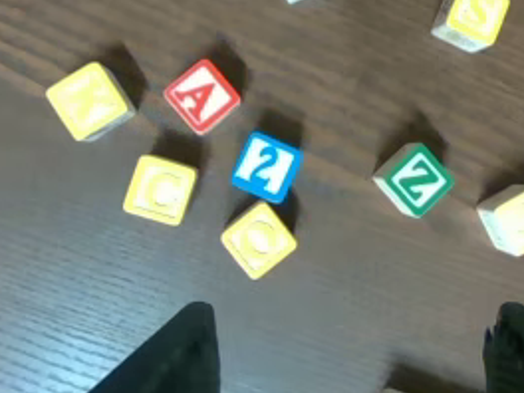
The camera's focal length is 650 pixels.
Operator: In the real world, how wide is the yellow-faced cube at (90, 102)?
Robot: Approximately 3.3 cm
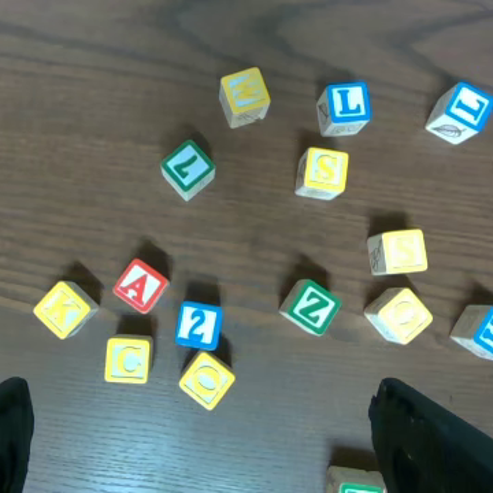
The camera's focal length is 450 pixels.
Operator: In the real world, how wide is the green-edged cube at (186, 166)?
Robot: Approximately 3.3 cm
